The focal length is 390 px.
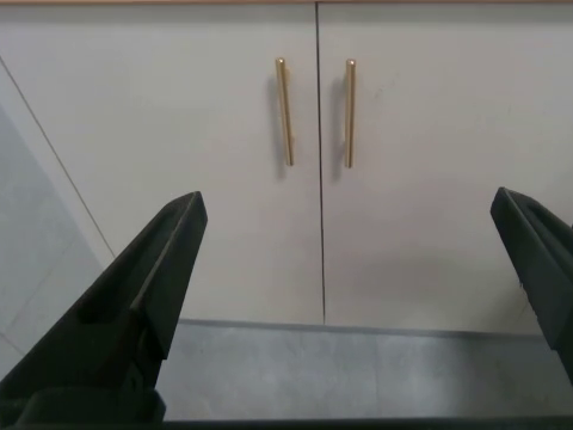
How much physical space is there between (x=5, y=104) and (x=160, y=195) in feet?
0.745

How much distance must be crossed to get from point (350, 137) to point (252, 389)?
614 mm

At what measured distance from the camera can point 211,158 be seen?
22.09 inches

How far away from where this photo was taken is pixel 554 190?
1.738 feet

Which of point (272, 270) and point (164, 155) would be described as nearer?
point (164, 155)

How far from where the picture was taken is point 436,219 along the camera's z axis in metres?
0.594

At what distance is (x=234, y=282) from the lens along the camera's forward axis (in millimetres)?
754

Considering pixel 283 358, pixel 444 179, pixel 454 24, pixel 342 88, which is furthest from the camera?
pixel 283 358

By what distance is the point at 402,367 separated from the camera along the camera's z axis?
846 millimetres

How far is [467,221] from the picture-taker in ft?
1.930

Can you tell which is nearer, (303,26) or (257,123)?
(303,26)

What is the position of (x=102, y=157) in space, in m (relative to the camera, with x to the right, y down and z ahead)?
(-0.268, -0.084, 0.584)

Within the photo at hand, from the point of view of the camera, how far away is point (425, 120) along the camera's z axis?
0.481 metres

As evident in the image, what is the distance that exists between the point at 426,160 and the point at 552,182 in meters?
0.190

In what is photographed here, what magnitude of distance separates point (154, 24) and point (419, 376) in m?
0.819

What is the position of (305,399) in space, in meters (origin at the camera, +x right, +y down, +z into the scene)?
(0.038, 0.394, 0.813)

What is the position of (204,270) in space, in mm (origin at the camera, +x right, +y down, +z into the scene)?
(-153, 104, 735)

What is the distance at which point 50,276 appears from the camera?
25.21 inches

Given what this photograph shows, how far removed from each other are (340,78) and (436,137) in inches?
5.98

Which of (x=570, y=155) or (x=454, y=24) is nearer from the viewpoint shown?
(x=454, y=24)

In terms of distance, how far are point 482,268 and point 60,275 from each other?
721 millimetres

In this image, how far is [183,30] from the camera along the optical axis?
44.4 centimetres

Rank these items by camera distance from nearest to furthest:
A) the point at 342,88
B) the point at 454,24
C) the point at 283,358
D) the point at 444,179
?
the point at 454,24 → the point at 342,88 → the point at 444,179 → the point at 283,358
